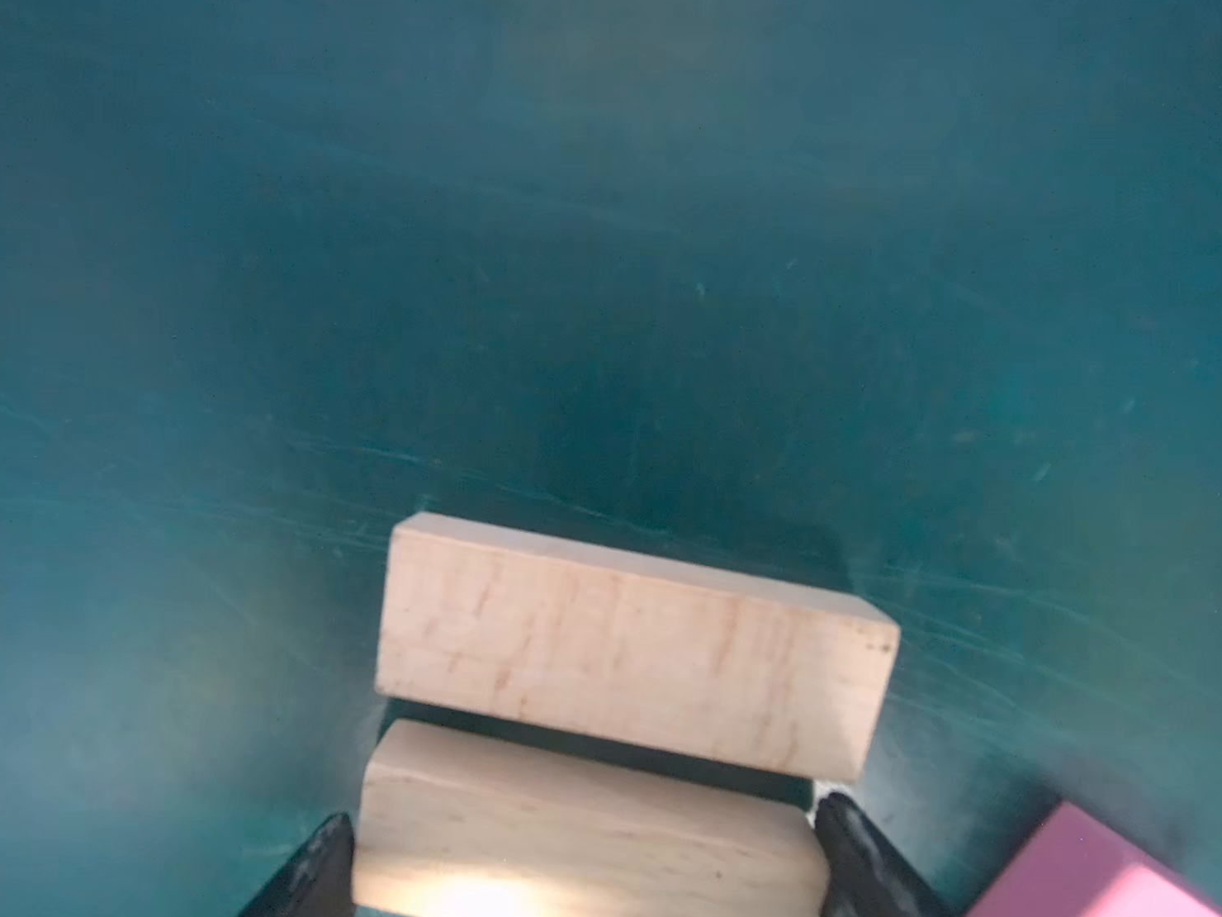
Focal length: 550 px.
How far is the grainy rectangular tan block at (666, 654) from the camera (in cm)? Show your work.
True size ≈ 7.4 cm
Edges: (385, 600), (882, 697)
Apparent size = √((882 − 385)² + (697 − 600)²) = 506 px
Distance from the camera = focal length × true size / apparent size = 550 × 7.4 / 506 = 8.0 cm
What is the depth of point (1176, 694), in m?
0.096
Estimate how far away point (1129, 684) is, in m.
0.096
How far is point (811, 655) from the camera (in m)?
0.080
